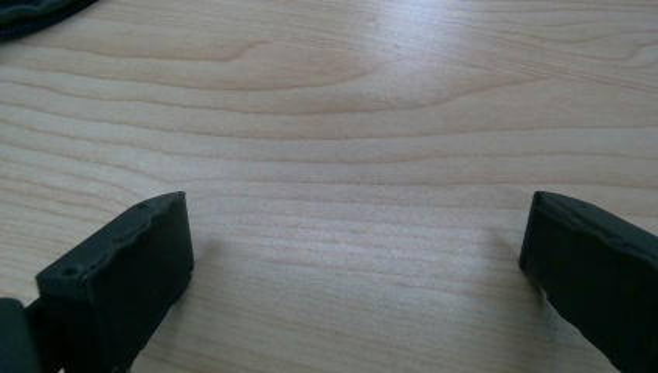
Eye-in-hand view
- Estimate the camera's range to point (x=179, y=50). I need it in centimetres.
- approximately 13.3 centimetres
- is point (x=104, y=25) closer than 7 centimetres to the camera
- no
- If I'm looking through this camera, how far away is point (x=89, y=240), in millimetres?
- approximately 63 millimetres
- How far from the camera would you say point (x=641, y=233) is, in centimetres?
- approximately 6.3 centimetres
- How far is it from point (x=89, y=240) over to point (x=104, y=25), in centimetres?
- approximately 11.9 centimetres
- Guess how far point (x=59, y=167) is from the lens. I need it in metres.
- approximately 0.110 metres
